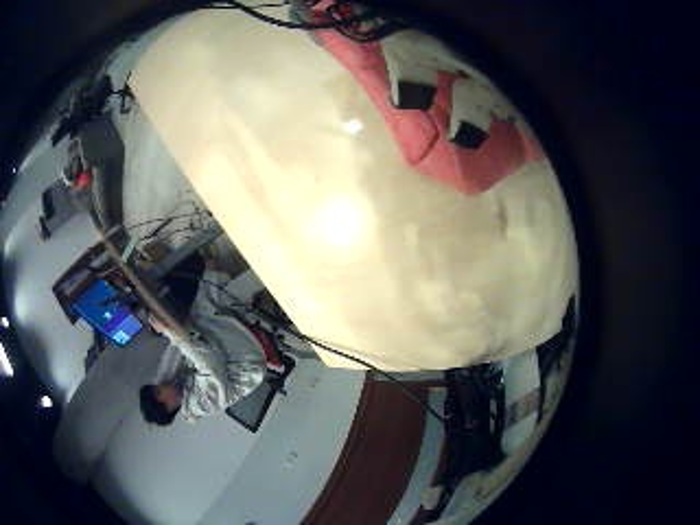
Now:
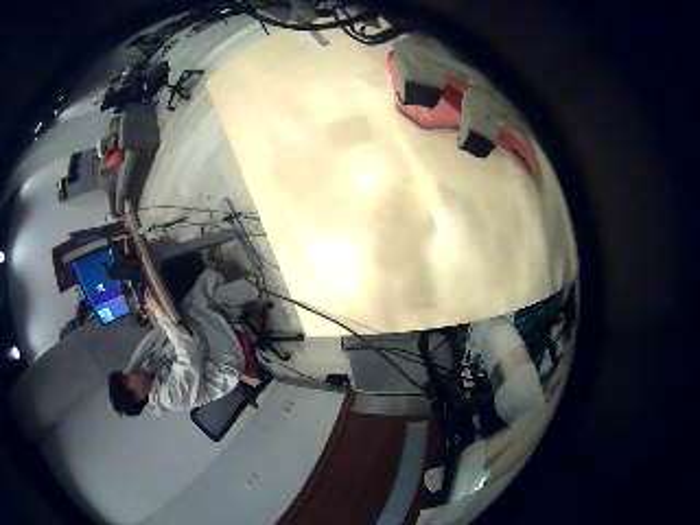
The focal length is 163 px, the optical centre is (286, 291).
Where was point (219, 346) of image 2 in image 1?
[238, 348]
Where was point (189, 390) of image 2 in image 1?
[216, 396]
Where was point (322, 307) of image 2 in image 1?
[342, 348]
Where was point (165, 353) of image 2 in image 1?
[187, 363]
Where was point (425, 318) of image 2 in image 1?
[458, 359]
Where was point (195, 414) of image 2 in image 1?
[229, 410]
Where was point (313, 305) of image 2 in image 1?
[331, 345]
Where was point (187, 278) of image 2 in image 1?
[189, 281]
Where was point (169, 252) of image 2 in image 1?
[164, 269]
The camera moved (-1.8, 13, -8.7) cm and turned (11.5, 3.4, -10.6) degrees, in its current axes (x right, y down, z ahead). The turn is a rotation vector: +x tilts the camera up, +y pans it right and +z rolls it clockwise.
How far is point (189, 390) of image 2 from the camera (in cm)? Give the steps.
In image 1: (216, 396)
Lens distortion: too large to triangulate
Depth by eye ≈ 68.6 cm
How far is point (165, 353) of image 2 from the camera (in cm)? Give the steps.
In image 1: (187, 363)
Lens distortion: too large to triangulate
Depth by eye ≈ 84.8 cm
